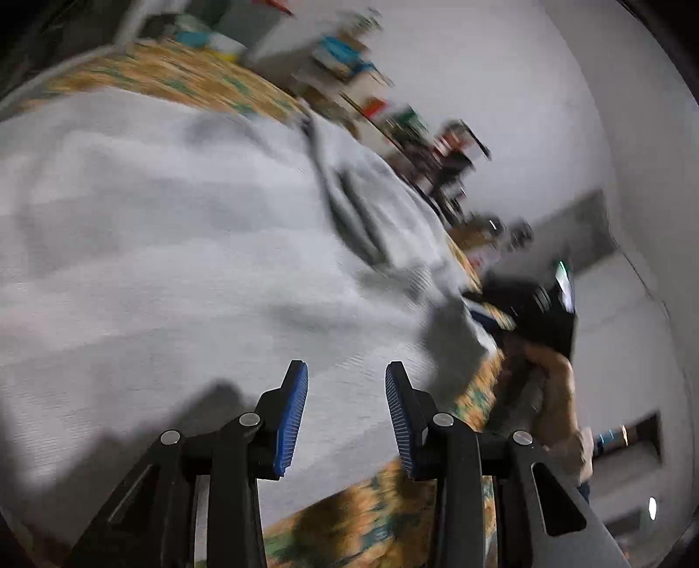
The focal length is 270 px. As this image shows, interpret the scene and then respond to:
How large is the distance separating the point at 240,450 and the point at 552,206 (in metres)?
3.745

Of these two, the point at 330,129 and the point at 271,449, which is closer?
the point at 271,449

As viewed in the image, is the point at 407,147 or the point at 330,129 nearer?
the point at 330,129

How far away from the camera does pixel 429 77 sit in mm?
1660

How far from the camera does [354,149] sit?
38.1cm

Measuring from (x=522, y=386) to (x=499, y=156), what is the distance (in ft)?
9.340

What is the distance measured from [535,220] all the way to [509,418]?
352.8 cm

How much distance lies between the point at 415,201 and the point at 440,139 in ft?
5.833

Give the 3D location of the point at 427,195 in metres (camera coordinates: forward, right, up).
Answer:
(2.077, 0.677, 0.872)

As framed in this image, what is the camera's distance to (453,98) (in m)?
1.784

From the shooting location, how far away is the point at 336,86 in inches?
60.43

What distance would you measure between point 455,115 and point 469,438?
270.4 centimetres

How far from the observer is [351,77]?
153.3 cm

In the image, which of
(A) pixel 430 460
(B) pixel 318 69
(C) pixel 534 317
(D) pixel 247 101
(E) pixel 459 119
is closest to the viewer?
(A) pixel 430 460

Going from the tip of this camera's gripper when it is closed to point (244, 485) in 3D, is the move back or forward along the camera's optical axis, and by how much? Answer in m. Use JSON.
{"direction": "back", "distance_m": 0.078}

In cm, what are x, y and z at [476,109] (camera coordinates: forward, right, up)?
(181.5, 119.6, 175.7)

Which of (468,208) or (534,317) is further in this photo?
(468,208)

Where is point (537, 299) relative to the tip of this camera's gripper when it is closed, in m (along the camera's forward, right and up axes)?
(0.096, 0.195, 0.035)

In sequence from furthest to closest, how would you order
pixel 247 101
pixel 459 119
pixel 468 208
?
1. pixel 468 208
2. pixel 459 119
3. pixel 247 101

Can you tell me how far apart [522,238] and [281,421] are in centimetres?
367.0

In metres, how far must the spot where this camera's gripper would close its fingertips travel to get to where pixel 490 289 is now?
0.216

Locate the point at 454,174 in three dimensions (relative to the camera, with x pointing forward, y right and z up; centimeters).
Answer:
(180.4, 82.7, 96.2)

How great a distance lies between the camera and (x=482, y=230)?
2733 millimetres

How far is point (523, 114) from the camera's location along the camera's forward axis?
5.691 ft

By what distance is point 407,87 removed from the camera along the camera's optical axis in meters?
1.764

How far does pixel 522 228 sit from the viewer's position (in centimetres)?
280.8

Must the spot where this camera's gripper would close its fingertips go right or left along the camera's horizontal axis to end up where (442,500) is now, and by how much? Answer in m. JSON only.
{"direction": "right", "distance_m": 0.023}
